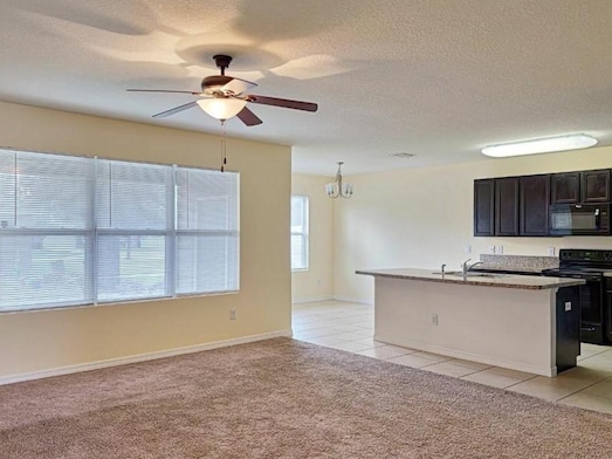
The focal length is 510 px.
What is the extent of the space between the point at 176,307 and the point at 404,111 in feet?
10.1

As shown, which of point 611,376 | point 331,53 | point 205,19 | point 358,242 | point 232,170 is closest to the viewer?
point 205,19

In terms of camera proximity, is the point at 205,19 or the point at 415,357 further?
the point at 415,357

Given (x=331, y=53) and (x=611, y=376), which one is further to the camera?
(x=611, y=376)

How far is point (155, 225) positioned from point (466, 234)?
4.76 meters

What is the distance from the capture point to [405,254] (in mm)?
8690

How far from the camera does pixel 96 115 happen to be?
15.8 feet

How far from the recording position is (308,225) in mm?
9611

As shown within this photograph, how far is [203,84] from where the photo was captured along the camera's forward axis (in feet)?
10.1

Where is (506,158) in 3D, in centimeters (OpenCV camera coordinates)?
(284, -101, 728)

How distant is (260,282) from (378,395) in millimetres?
2476

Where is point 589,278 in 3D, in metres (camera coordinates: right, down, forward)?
(3.37, 0.58, 6.11)

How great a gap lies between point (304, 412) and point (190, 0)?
109 inches

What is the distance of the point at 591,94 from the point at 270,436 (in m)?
3.53

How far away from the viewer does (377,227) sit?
9.19 meters

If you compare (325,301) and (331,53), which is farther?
(325,301)

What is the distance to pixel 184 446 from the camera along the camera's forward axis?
3.08m

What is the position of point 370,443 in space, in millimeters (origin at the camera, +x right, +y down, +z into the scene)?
(398, 1323, 3160)

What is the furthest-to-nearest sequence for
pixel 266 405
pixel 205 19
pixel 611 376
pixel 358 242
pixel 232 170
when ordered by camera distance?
1. pixel 358 242
2. pixel 232 170
3. pixel 611 376
4. pixel 266 405
5. pixel 205 19

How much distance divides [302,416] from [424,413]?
2.89ft

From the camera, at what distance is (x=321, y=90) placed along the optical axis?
4.00m

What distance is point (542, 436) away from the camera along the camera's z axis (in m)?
3.31

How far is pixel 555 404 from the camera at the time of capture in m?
3.94
